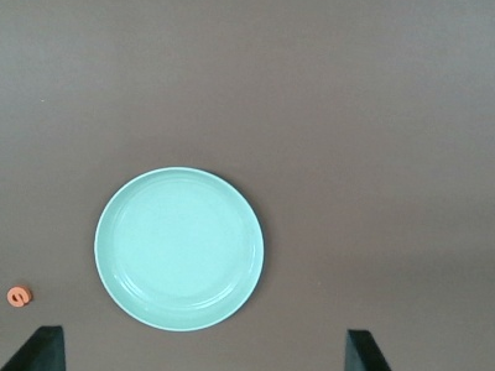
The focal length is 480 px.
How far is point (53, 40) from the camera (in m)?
0.557
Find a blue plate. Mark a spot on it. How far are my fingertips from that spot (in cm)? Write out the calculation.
Where the fingertips would meet: pixel (209, 340), depth ≈ 16.4 cm
Blue plate: pixel (178, 238), depth ≈ 57.9 cm
Ahead = object depth − fingertip depth = 57.9 − 16.4 = 41.5 cm
Right of the fingertips ≈ -6.4 cm
Down from the fingertips ≈ 2.7 cm
Straight-line distance = √(ahead² + right² + down²) = √(41.5² + (-6.4)² + 2.7²) = 42.1 cm
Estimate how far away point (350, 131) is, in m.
0.562
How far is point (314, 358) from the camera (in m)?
0.597
